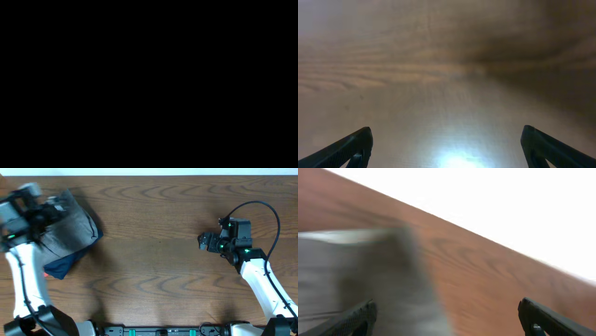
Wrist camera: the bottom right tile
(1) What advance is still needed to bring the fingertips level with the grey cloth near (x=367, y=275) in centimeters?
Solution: 19.2 centimetres
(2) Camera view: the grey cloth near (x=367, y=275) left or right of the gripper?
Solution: left
